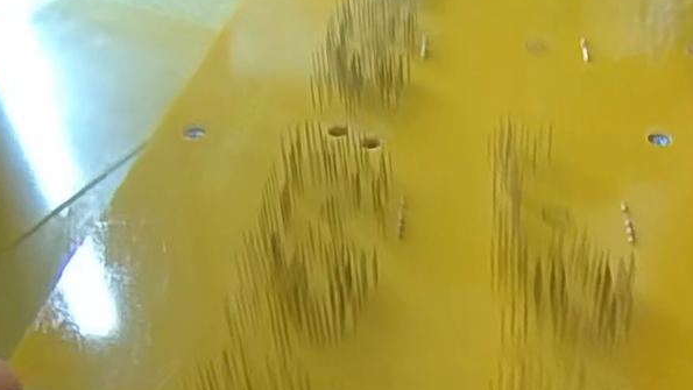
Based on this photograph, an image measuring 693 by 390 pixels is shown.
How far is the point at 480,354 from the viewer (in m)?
0.132

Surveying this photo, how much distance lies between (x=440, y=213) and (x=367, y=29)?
0.090 metres

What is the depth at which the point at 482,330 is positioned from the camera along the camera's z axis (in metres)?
0.137

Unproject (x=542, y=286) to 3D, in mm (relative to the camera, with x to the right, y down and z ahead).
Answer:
(38, 18, 144)

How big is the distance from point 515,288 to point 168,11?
261mm

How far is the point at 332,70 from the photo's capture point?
0.206 m

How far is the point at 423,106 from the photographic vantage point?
20.0 cm

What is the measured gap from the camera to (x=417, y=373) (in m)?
0.130

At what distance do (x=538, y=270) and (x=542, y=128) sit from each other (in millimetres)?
41

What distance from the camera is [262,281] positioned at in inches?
5.77

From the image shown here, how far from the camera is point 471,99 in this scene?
203 mm

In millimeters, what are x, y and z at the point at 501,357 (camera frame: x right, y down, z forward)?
(27, 28, 131)

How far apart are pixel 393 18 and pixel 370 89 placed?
4.2 centimetres

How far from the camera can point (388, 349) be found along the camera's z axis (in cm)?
13.5

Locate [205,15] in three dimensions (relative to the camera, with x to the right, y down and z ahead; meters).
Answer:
(-0.062, -0.081, 0.351)

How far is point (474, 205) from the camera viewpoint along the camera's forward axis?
0.166 meters
